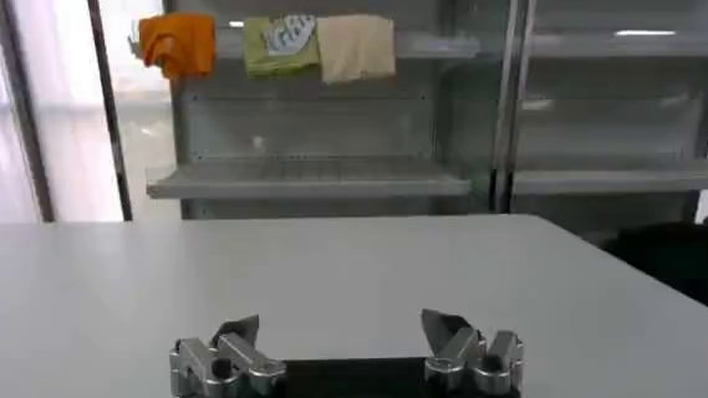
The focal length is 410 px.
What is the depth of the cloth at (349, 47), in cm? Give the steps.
Actual size ≈ 19.0 cm
Endpoints: (319, 50), (394, 45)
Size in pixels = √((394 - 319)² + (50 - 45)²) = 75 px
Distance = focal length × actual size / size in pixels = 410 × 19.0 / 75 = 103.9 cm
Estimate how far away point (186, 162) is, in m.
1.447
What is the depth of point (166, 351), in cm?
29.9
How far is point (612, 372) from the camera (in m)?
0.275
